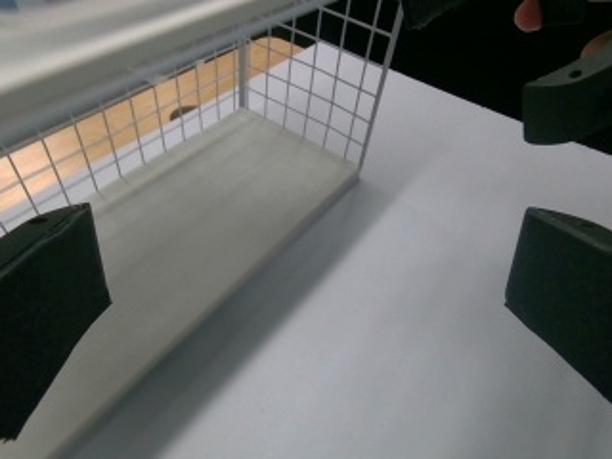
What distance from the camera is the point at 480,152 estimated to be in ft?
1.55

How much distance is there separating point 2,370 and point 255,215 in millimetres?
293

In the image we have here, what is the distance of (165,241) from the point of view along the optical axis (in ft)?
1.04

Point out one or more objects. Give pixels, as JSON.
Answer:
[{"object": "wire basket", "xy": [159, 106]}]

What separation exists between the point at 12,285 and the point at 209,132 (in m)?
0.38

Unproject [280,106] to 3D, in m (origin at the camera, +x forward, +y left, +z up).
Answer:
(0.471, 0.030, 0.140)

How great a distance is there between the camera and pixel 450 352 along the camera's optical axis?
30.1cm

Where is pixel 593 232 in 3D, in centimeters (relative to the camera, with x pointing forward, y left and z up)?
(7.6, -5.0, -0.1)

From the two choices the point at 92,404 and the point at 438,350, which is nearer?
the point at 92,404

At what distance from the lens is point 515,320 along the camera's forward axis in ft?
1.07

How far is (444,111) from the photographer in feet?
1.73

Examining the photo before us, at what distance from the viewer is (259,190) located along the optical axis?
369 millimetres

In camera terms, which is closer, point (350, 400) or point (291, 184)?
point (350, 400)

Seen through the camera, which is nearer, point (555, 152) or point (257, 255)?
point (257, 255)

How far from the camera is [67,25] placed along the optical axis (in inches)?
5.54

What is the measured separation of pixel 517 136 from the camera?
50.4 centimetres

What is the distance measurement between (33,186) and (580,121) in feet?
1.34

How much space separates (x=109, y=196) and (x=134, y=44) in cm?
23.5
